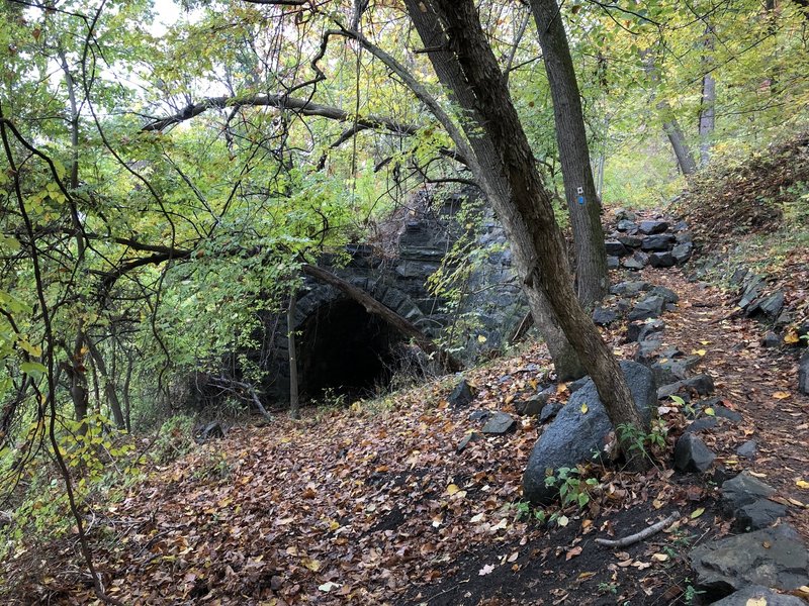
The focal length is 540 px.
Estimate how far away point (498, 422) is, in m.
5.965
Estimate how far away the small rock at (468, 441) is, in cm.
598.8
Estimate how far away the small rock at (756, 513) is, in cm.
306.4
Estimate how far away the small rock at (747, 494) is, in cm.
325.6
